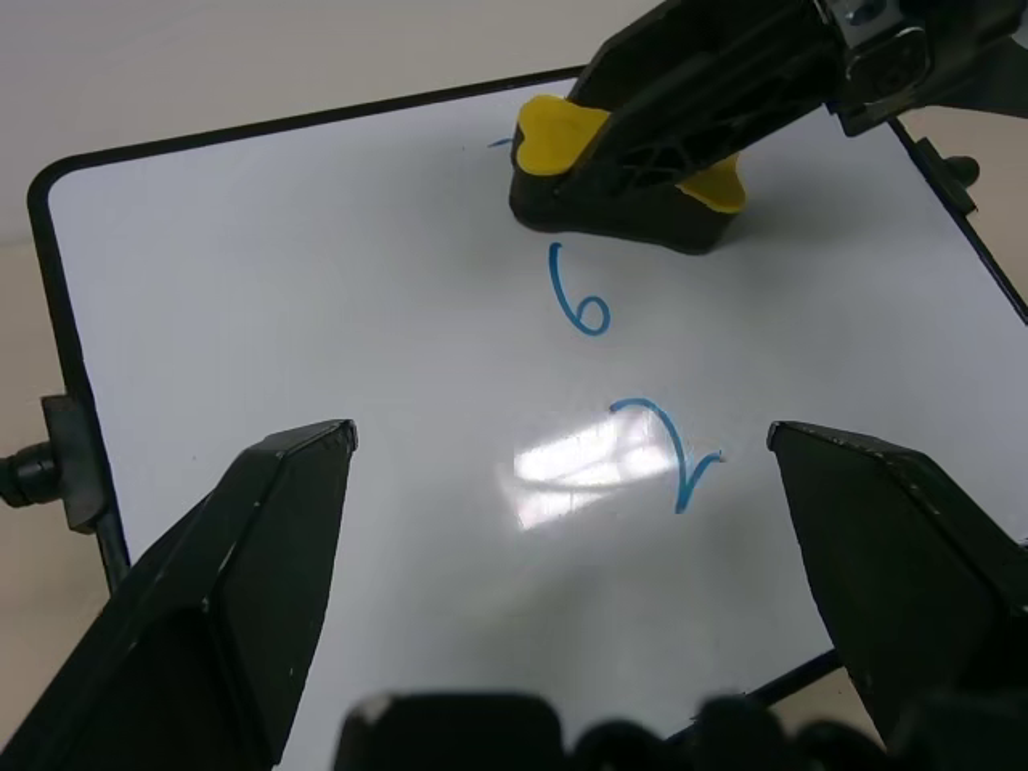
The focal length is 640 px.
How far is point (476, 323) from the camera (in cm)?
17.6
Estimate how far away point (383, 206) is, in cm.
18.4
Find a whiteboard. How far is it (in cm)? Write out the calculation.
Location: (341, 269)
Opposite edges: (504, 92), (621, 713)
Size in pixels = √((621 − 504)² + (713 − 92)²) = 632 px
Physical size ≈ 18.7 cm
Depth = focal length × physical size ÷ size in pixels = 640 × 18.7 ÷ 632 = 18.9 cm
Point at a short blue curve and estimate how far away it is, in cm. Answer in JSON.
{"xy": [686, 482], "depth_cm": 16.8}
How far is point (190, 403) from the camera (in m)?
0.155
